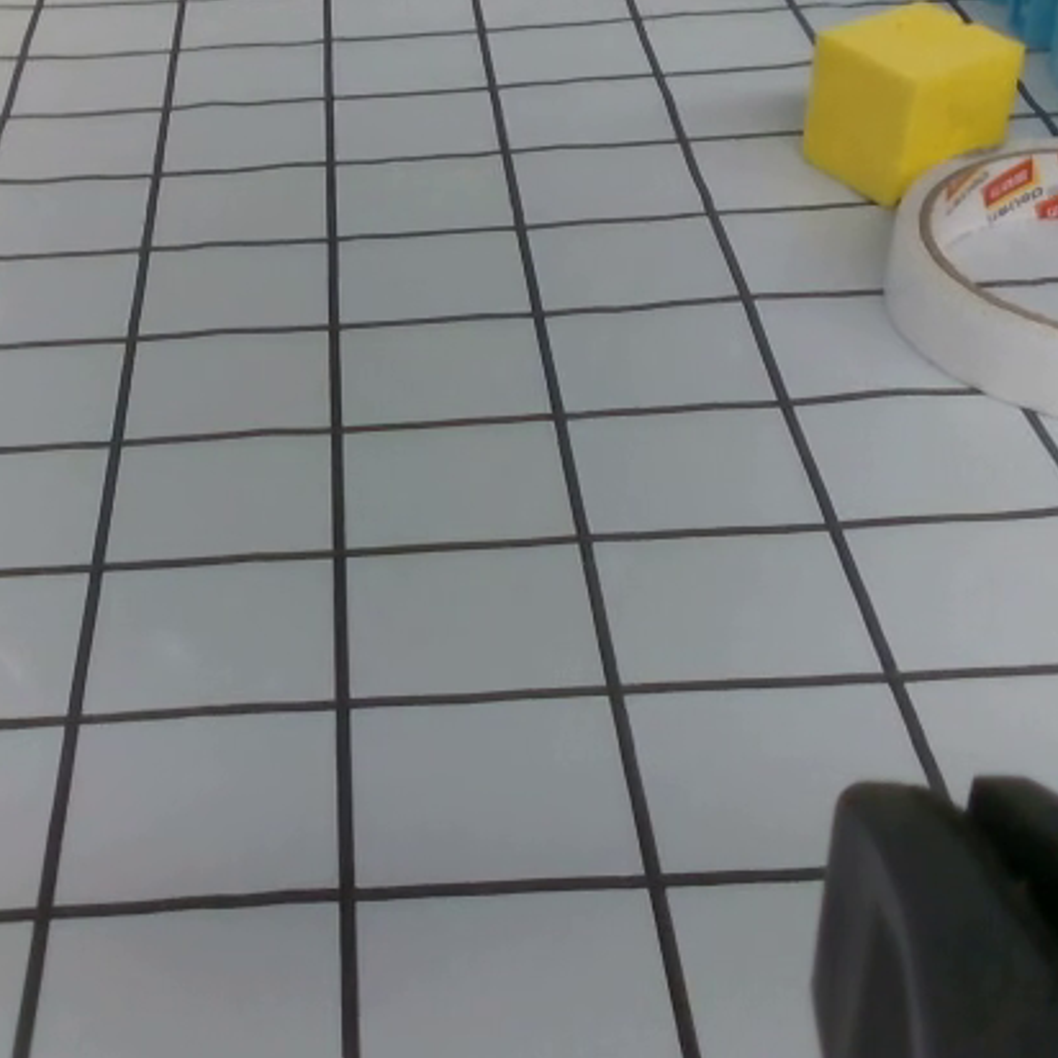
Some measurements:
**Question:** If the robot turned its wrist camera as little as possible so that the yellow cube near (915, 83) just slipped out of view, would it turn right or left?
**Answer:** left

**Question:** Which way, right or left, should you tell someone standing in front of the camera and facing it to turn so the yellow cube near (915, 83) is straight ahead?
**Answer:** left

